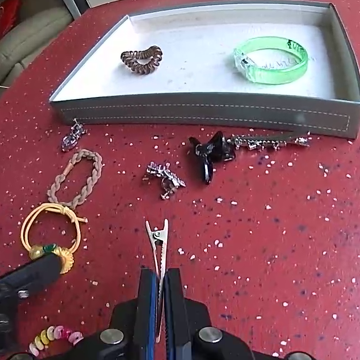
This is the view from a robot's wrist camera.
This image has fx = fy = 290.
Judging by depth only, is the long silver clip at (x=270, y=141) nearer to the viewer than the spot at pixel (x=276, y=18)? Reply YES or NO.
YES.

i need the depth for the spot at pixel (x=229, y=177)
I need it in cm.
20.8 cm.

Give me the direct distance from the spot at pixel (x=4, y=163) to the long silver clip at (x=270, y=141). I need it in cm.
29.0 cm.

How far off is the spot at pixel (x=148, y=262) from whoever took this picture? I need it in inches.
7.2 in.

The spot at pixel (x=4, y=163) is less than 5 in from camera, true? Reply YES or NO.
NO.

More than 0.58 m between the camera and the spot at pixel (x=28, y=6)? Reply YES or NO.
YES.

